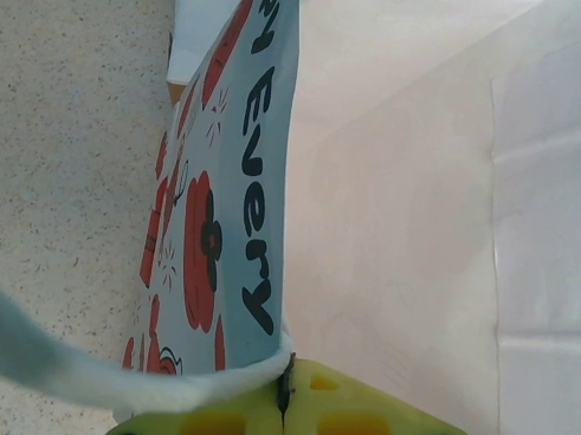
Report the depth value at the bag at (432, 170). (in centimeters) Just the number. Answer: 23.0
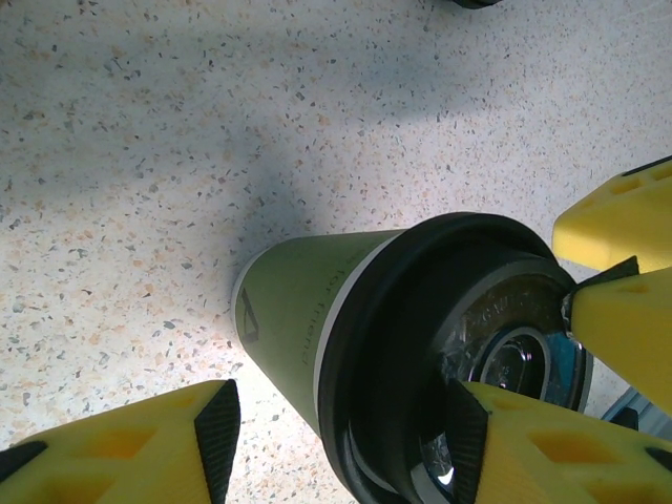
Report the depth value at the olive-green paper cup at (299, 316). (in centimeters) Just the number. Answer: 11.4
